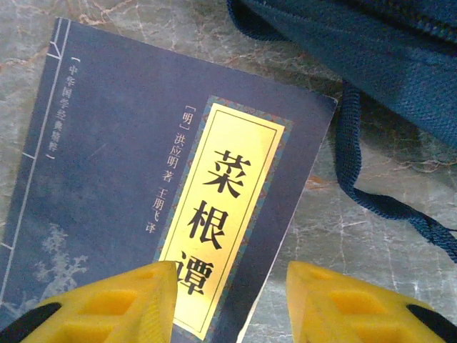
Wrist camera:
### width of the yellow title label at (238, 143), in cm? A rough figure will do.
3 cm

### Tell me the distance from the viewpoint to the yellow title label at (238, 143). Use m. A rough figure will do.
0.11 m

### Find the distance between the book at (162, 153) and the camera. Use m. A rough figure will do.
0.12 m

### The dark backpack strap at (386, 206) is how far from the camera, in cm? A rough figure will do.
10 cm

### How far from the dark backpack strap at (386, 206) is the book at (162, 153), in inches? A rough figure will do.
4 in

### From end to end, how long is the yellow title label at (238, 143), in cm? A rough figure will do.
10 cm

